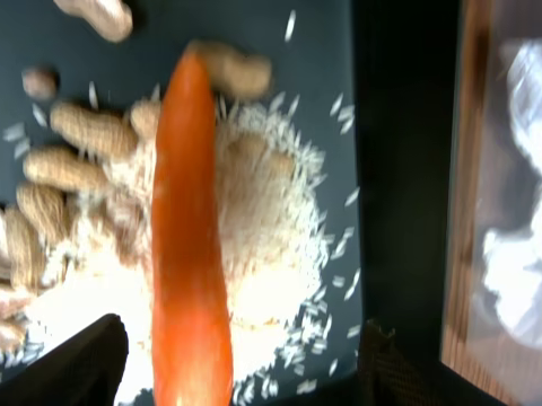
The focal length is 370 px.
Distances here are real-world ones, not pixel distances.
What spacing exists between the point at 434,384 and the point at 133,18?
0.399ft

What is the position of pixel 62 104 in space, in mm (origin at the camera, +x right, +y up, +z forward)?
(-67, 32, 112)

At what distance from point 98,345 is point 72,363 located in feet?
0.035

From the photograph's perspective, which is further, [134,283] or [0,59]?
[134,283]

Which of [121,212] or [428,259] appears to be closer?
[121,212]

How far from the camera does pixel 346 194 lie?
6.08 inches

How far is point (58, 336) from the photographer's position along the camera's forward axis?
0.451 ft

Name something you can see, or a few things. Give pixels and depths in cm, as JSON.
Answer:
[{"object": "carrot", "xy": [186, 226], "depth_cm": 10.7}]

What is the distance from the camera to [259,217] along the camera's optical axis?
143mm

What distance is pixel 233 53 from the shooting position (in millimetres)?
122

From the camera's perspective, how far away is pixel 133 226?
0.415 feet

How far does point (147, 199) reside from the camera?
0.125 meters

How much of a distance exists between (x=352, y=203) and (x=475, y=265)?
0.083 metres

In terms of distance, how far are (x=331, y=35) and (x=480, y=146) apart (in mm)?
88

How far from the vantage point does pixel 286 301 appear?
0.535 ft

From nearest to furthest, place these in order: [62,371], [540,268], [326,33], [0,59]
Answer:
1. [62,371]
2. [0,59]
3. [326,33]
4. [540,268]

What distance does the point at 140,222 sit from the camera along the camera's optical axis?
0.417ft

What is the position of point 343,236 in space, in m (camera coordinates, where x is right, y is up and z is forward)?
(0.031, -0.014, 0.161)
